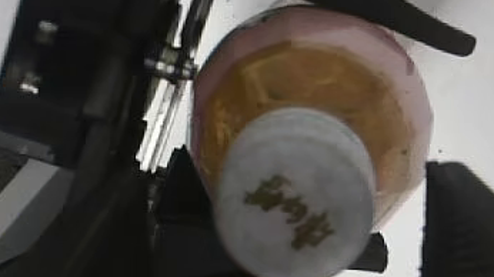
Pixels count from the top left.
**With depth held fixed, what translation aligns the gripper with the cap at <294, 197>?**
Shift it 1 mm right and 4 mm up.

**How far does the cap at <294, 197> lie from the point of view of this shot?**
Estimated at 119 mm.

